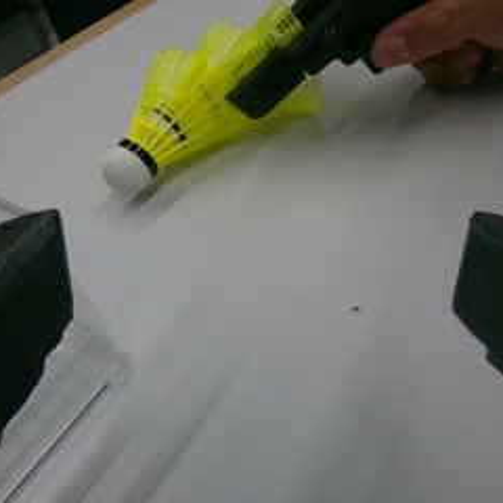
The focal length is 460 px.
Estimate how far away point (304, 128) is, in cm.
28.4
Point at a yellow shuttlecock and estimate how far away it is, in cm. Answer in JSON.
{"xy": [187, 118], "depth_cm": 25.7}
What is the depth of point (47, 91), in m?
0.408
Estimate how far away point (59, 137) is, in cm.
34.2
